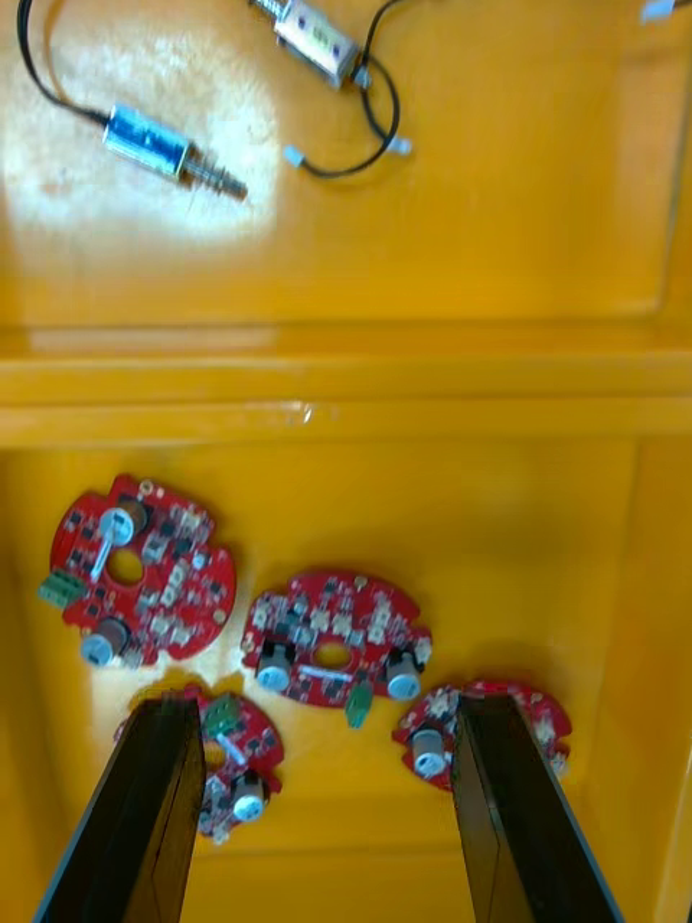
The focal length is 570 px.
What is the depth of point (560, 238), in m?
0.237
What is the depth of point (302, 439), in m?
0.193
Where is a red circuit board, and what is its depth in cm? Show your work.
Location: (183, 594)
Opposite edges: (64, 518), (224, 624)
Apparent size = √((224 − 64)² + (624 − 518)²) = 192 px
Real size ≈ 9.0 cm
Depth = focal length × real size ÷ apparent size = 570 × 9.0 ÷ 192 = 26.7 cm
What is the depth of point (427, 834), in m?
0.332
